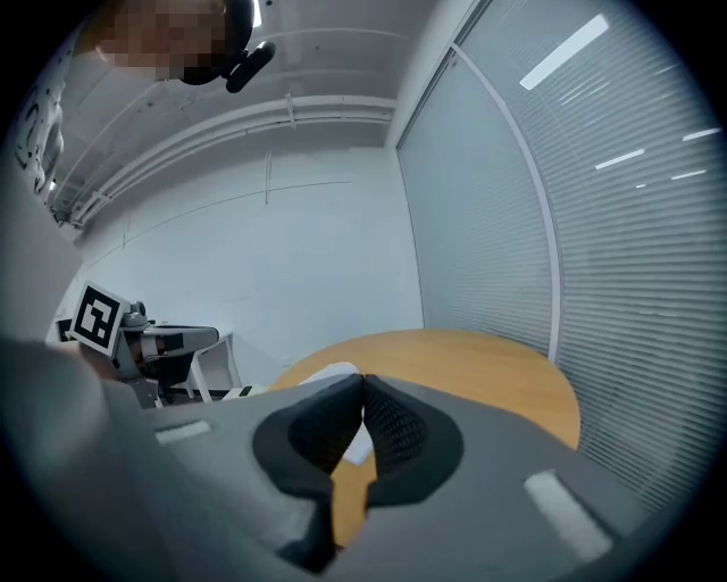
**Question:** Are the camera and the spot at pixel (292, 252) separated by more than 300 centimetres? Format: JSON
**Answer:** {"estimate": false}

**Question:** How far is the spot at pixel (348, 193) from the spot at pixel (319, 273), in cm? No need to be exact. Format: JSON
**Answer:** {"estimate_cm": 91}

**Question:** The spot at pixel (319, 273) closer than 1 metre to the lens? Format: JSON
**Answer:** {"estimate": false}

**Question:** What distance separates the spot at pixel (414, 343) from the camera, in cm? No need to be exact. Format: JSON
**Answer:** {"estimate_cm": 80}

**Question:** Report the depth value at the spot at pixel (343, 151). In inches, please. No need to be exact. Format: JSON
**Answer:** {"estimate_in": 66}

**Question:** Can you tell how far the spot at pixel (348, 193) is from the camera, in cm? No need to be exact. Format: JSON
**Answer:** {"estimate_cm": 169}

